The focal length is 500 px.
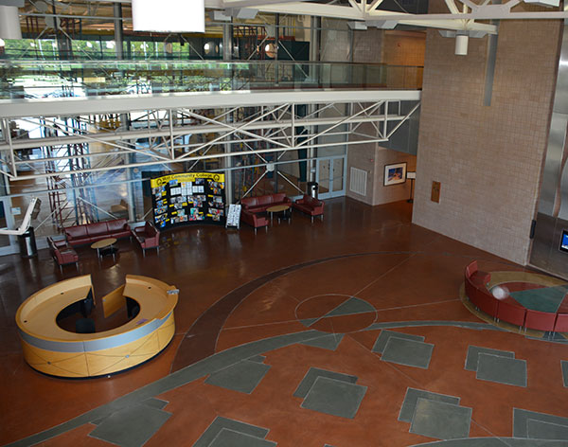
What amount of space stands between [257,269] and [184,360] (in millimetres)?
4510

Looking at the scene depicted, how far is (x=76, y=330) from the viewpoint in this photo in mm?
10242

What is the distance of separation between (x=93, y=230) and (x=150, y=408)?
847 centimetres

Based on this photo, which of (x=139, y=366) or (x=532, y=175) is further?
(x=532, y=175)

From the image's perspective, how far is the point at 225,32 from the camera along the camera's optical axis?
16.2 metres

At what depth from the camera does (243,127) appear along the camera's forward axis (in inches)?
535

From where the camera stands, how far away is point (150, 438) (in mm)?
7875

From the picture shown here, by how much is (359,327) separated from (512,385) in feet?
10.6

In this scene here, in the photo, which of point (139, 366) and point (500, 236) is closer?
point (139, 366)

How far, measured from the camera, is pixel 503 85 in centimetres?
1385

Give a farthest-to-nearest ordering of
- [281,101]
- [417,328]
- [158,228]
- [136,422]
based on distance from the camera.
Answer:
1. [158,228]
2. [281,101]
3. [417,328]
4. [136,422]

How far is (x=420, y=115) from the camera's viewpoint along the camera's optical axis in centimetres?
1659

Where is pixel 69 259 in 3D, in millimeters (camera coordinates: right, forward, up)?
(-6038, 14016, -1000)

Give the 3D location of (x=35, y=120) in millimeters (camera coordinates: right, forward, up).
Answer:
(-7369, 14758, 3046)

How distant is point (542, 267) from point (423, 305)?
14.3 feet

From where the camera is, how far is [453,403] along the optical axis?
8.68 metres

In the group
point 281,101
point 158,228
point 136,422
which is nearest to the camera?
point 136,422

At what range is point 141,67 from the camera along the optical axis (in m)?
11.9

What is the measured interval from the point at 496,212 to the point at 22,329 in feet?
41.2

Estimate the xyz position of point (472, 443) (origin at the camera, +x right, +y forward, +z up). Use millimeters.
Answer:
(2959, 7797, -3448)

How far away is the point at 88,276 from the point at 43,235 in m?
5.12

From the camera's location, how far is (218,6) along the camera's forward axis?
25.4 ft

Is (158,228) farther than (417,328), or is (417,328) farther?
(158,228)
